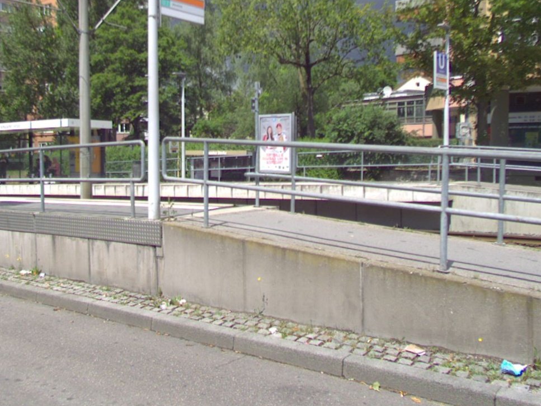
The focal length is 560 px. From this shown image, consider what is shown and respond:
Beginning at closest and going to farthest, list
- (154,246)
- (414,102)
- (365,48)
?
(154,246) → (365,48) → (414,102)

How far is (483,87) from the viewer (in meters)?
22.4

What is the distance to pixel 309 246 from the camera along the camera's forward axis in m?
5.07

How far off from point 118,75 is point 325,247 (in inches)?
1646

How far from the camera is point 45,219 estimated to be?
711 centimetres

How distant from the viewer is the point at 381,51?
3122 cm

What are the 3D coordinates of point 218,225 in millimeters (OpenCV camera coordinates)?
(-559, 233, 5874)

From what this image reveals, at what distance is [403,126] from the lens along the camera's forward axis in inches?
1012

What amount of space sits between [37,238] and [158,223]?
242cm

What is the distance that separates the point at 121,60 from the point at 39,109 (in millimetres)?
9396

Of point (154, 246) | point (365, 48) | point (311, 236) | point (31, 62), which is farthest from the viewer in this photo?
point (31, 62)

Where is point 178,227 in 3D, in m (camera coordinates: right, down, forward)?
(-0.97, 0.25, 5.77)

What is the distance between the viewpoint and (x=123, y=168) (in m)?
36.7

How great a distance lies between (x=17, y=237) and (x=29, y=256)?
1.24 feet

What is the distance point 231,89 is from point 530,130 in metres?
37.7

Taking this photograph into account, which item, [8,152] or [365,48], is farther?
[365,48]

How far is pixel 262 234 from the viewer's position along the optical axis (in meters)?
5.48

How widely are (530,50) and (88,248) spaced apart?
18.7 meters

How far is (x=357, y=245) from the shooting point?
17.1 feet

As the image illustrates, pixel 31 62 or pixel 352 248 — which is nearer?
pixel 352 248

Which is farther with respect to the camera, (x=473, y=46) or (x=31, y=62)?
(x=31, y=62)

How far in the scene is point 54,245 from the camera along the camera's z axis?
7.02 meters

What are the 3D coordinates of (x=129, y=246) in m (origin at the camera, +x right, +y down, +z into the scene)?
(-1.60, 0.47, 6.20)
